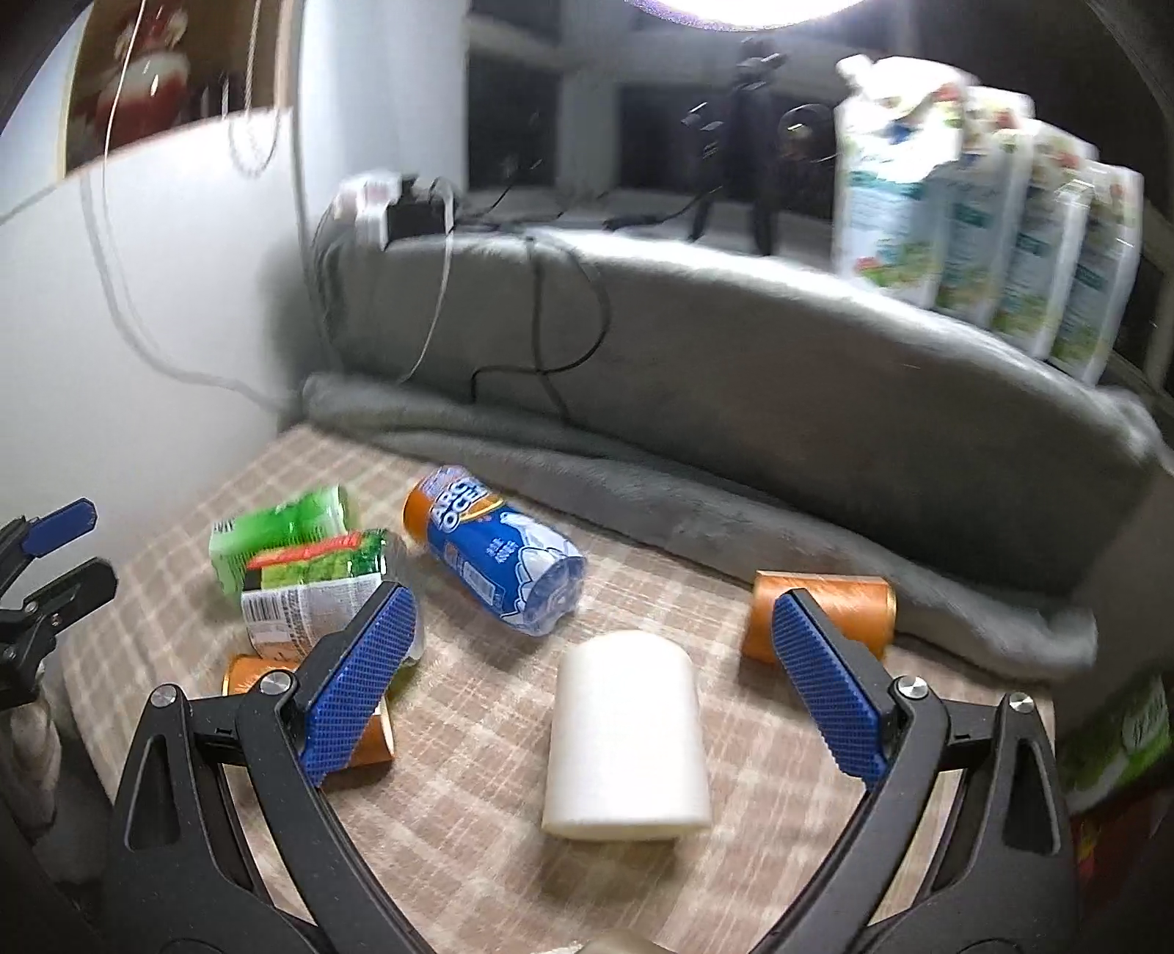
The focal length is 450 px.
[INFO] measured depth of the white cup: 0.157 meters.
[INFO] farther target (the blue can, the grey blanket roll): The grey blanket roll.
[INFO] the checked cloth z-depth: 0.185 meters.
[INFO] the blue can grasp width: 0.057 meters.
